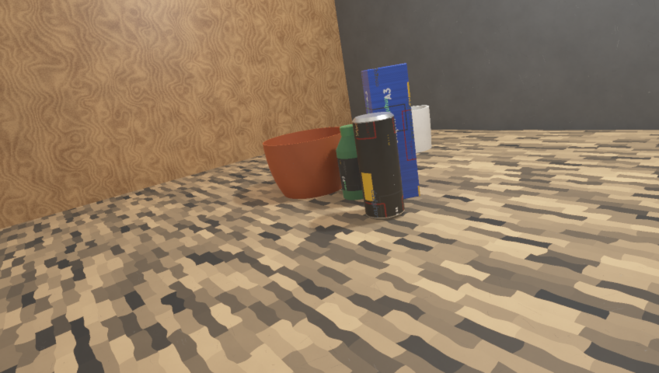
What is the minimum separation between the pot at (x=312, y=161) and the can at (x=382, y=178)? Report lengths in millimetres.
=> Around 106 mm.
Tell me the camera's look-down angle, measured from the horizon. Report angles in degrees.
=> Around 16 degrees.
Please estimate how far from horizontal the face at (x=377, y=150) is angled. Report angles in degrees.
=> Around 90 degrees.
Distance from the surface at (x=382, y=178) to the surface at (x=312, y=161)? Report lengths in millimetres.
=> Around 163 mm.
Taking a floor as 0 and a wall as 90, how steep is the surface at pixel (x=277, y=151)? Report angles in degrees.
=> Around 89 degrees.
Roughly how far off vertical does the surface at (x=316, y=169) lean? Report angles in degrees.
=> Around 9 degrees.
